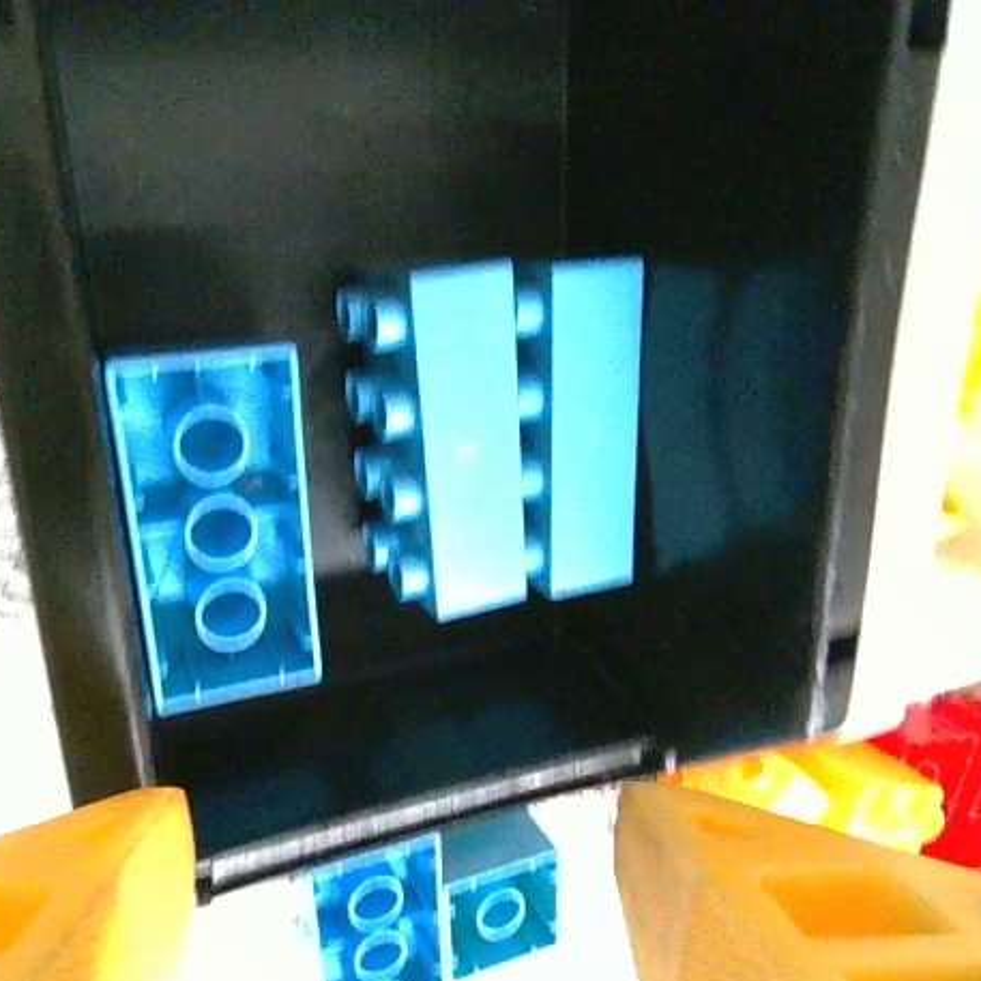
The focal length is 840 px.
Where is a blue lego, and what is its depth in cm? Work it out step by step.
Position in the image: (202, 419)
Opposite edges: (200, 352), (230, 700)
Span in pixels = √((230 - 200)² + (700 - 352)²) = 349 px
Real span ≈ 6.5 cm
Depth = focal length × real span / span in pixels = 840 × 6.5 / 349 = 15.6 cm
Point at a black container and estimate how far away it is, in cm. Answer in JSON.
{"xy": [179, 170], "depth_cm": 14.9}
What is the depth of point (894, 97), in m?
0.106
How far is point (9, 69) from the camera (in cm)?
8.7
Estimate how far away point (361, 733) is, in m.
0.177
